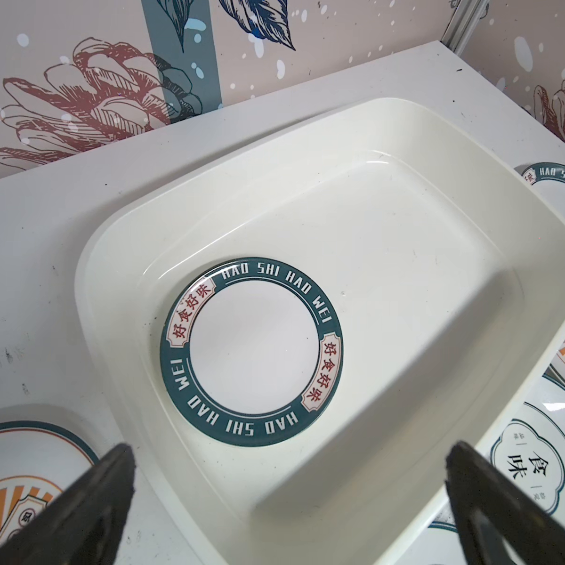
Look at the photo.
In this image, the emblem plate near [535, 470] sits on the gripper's right.
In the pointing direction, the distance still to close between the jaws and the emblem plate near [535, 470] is 13.8 cm.
